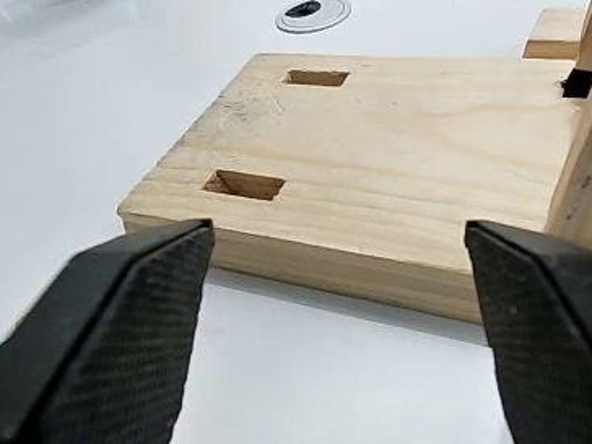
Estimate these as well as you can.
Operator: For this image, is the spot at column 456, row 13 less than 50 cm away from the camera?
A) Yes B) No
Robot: A
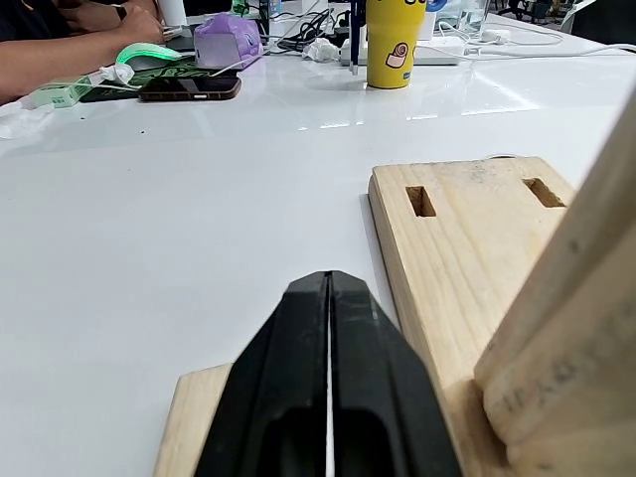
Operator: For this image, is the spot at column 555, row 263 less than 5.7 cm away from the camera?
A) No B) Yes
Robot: A
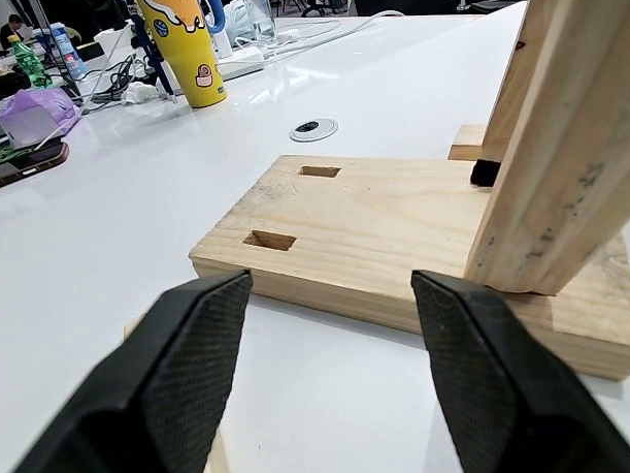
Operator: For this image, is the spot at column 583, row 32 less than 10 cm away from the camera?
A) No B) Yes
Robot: B
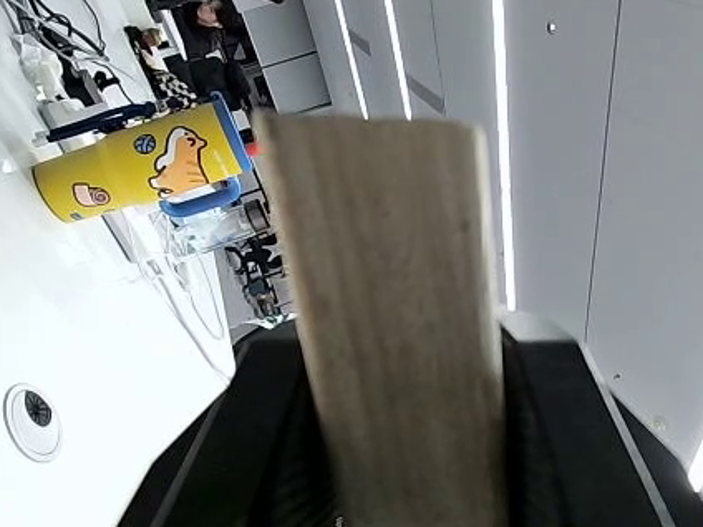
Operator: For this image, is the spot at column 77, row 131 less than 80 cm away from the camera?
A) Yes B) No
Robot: A
